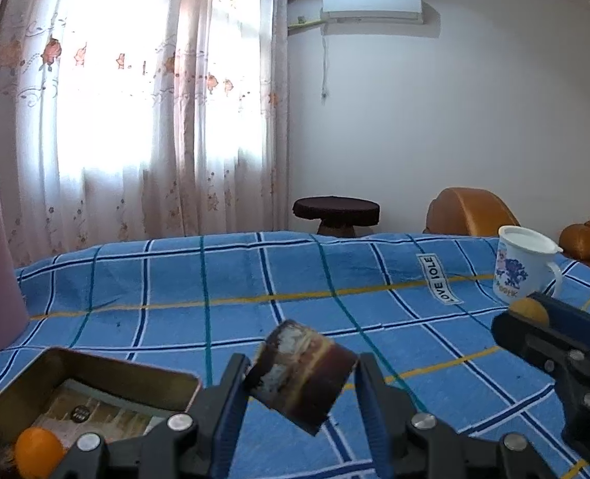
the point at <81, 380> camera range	197 mm.
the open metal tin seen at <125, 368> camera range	184 mm.
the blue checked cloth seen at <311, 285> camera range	387 mm.
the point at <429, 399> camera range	210 mm.
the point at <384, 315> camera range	341 mm.
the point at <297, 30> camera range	2313 mm.
